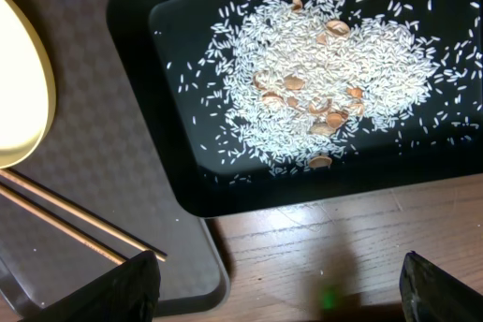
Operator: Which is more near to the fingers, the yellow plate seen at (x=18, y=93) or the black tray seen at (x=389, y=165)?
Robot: The black tray.
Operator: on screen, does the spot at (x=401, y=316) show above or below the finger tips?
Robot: Below.
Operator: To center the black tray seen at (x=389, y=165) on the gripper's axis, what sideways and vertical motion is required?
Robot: Right 3.8 inches, down 1.4 inches.
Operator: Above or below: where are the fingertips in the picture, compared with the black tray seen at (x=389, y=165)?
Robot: Below.
